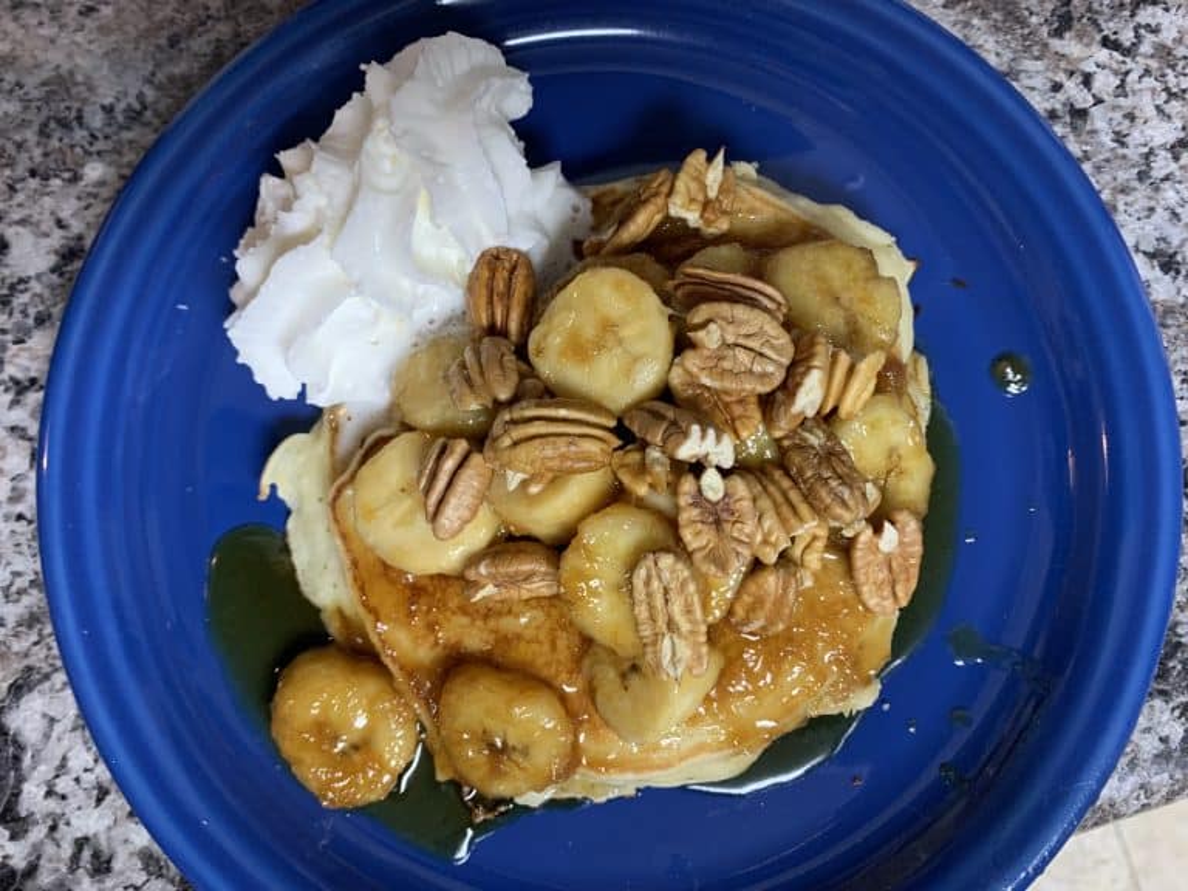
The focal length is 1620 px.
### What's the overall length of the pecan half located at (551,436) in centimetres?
Roughly 2.7 centimetres.

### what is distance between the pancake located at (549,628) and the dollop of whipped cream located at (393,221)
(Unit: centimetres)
Somewhere around 9.7 centimetres.

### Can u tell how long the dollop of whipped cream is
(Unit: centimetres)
Around 9.1 centimetres, longest side.

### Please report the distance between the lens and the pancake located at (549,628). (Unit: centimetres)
Roughly 36.5 centimetres from the viewpoint.

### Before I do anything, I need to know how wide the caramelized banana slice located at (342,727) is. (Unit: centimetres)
I'd put it at 3.1 centimetres.

